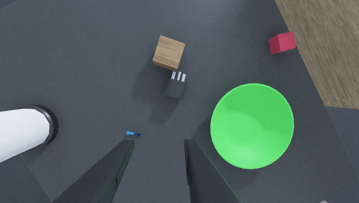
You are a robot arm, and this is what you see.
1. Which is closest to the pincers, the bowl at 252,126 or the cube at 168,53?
the cube
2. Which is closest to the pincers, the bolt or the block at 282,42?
the bolt
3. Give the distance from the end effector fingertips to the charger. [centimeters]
24.4cm
